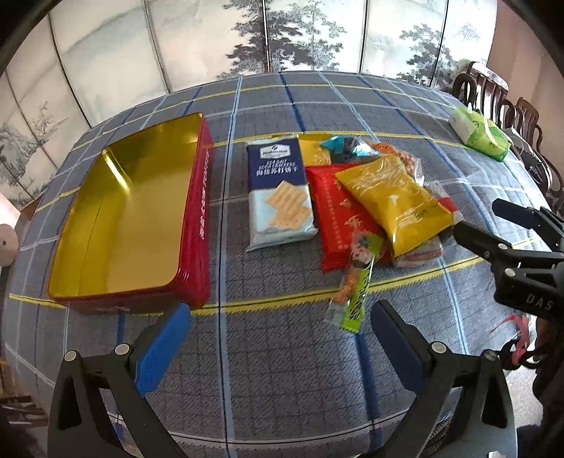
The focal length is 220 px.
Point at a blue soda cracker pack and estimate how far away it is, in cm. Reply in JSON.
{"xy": [281, 214], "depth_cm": 17.7}
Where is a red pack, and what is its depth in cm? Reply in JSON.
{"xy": [339, 214], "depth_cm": 17.8}
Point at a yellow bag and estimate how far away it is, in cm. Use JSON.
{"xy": [400, 205], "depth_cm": 15.3}
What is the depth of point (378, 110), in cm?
31.7
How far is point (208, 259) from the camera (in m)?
0.175
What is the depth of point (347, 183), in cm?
18.3
